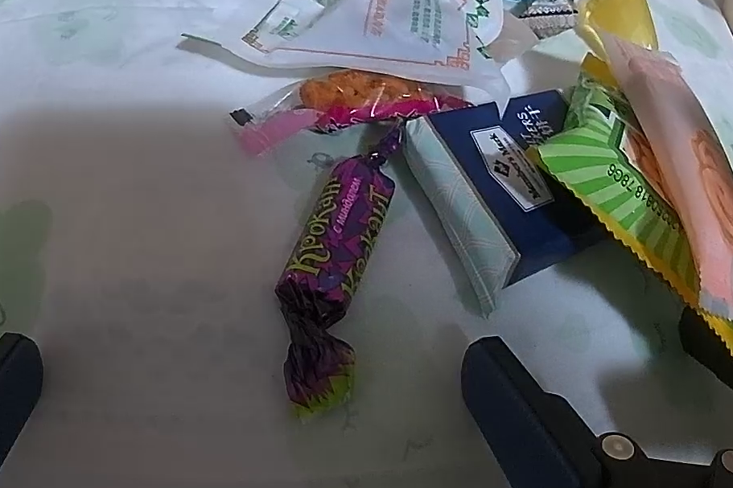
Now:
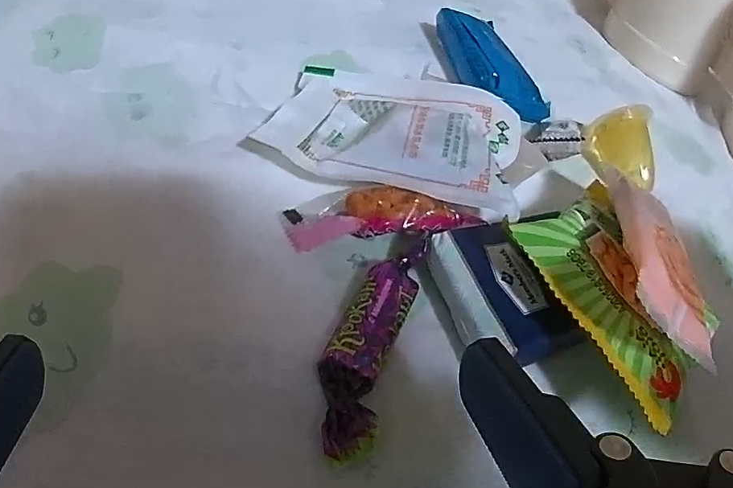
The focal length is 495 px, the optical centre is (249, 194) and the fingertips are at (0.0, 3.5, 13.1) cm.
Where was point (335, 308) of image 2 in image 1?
[295, 218]
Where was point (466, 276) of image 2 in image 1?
[452, 170]
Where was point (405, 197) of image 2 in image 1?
[370, 81]
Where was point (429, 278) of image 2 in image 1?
[407, 173]
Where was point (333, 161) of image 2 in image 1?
[285, 49]
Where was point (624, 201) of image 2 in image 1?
[633, 81]
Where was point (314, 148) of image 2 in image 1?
[262, 38]
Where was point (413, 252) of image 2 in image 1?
[385, 145]
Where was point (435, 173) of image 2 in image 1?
[405, 51]
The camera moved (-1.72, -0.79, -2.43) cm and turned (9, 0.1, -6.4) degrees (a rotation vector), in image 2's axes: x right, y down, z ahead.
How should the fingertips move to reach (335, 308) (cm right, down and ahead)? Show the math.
In image 1: (295, 218)
Lens distortion: small
Corrected for the turn = (295, 218) rotated by (-9, -0.1, 6.4) degrees = (288, 302)
Shift in x = 288 - 335 = -47 px
Pixels from centre = 288 - 249 = 39 px
Depth = (focal length × move right - pixels from centre × move ahead) / shift = (495 × (-1.72) - 39 × (-2.43)) / (-47) = (-851.4 - (-94.77)) / (-47) = -756.63 / (-47) = 16.1 cm
Right of the camera = (x - centre x) × depth / focal length = (335 - 249) × 16.1 / 495 = 2.8 cm
Down from the camera = (y - centre y) × depth / focal length = (308 - 194) × 16.1 / 495 = 3.7 cm
Offset = (right, down, depth) - fingertips = (2.8, 3.7, 16.1) - (0.0, 3.5, 13.1) = (2.8, 0.2, 3.0) cm
Would closing now pinch that exact spot? no
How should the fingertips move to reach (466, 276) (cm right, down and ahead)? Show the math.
In image 1: (452, 170)
Lens distortion: too large to triangulate
Depth ≈ 15.0 cm
Right of the camera ≈ 7.1 cm
Down from the camera ≈ 2.7 cm
Offset = (right, down, depth) - fingertips = (7.1, 2.7, 15.0) - (0.0, 3.5, 13.1) = (7.1, -0.8, 1.9) cm
Would closing now pinch that exact spot? no
